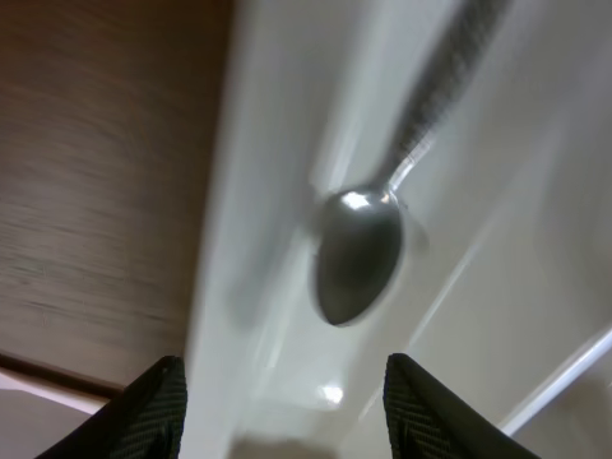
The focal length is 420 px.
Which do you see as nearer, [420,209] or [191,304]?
[420,209]

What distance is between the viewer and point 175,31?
11.5 cm

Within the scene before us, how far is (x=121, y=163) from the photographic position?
140mm

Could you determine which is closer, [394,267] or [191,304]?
[394,267]

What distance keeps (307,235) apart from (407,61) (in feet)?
0.22

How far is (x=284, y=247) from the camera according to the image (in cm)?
15.4

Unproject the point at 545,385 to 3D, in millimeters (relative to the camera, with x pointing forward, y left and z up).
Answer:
(180, -102, -67)

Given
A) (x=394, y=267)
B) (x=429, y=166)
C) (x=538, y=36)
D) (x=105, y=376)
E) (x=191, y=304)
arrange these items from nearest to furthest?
1. (x=538, y=36)
2. (x=429, y=166)
3. (x=394, y=267)
4. (x=191, y=304)
5. (x=105, y=376)

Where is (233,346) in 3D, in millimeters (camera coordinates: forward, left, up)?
(188, 33, -53)

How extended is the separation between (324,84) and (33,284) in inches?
6.07

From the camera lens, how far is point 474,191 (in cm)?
13.3

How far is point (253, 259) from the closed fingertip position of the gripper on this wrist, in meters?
0.07

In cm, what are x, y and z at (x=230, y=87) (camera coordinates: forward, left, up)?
(12.2, 2.3, 4.2)

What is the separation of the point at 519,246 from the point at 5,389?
0.897 ft

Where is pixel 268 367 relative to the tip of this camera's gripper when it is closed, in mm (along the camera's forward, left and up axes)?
(100, 13, -32)

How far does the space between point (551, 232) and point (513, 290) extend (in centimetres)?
2.6

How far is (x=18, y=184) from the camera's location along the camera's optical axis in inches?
5.83

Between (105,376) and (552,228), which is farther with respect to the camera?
(105,376)

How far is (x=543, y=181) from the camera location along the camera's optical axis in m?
0.13

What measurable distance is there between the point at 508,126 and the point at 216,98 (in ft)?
0.28

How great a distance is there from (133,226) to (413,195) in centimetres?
10.3

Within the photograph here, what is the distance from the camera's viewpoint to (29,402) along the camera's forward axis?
0.766 ft

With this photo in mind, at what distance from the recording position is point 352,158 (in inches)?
5.19

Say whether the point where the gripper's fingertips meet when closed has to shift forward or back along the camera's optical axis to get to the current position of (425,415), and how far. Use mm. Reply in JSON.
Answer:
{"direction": "back", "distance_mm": 26}

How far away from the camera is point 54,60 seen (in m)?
0.12

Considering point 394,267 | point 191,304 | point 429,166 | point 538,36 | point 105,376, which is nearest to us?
point 538,36

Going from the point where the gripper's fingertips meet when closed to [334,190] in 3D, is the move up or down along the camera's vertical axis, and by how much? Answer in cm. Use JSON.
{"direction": "up", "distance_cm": 4.7}
